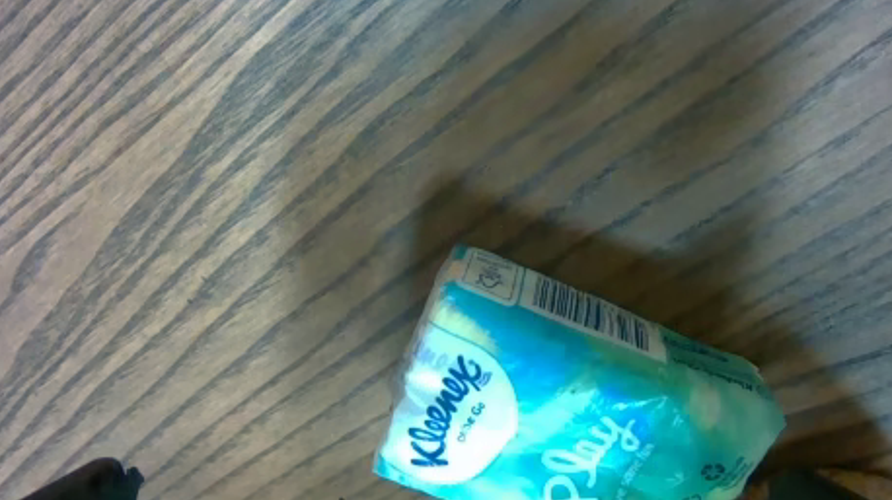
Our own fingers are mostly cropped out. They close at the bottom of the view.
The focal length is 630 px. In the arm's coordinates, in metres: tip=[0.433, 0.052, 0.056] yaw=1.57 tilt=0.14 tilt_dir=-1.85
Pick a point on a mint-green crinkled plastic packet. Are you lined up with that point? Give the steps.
Mint-green crinkled plastic packet: pixel (581, 425)
Spot straight below the gripper: (488, 373)
Error right in the picture ≈ 0.019 m
Error up in the picture ≈ -0.011 m
Picture right, in the arm's axes = (cos(yaw), sin(yaw)) = (cos(1.57), sin(1.57)) = (0.001, 1.000)
Picture up, in the arm's axes = (-sin(yaw), cos(yaw)) = (-1.000, 0.001)
Move = error right · picture right + error up · picture up = 0.019 · (0.001, 1.000) + (-0.011) · (-1.000, 0.001) = (0.011, 0.019) m
Goal = tip + move = (0.433, 0.052) + (0.011, 0.019) = (0.444, 0.071) m
Distance to move = √(0.011² + 0.019²) = 0.022 m
Lined up (within 0.02 m)? 0.022 ≥ 0.02, so no
